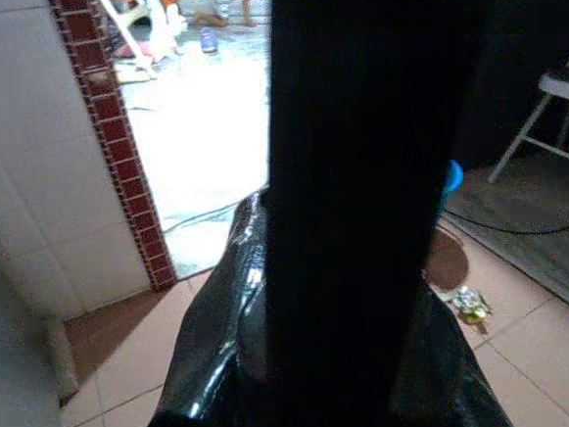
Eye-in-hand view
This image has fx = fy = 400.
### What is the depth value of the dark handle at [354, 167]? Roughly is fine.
5cm

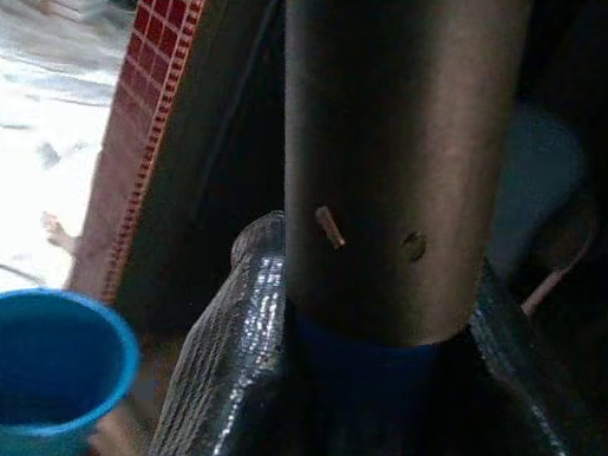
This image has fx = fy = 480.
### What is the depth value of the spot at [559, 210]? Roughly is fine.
91cm

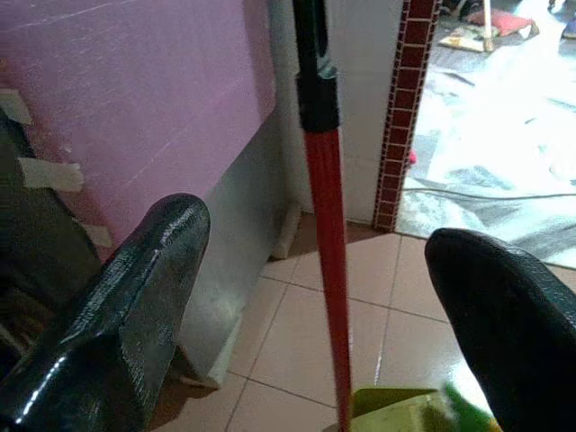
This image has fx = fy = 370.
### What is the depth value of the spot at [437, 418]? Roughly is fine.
78cm

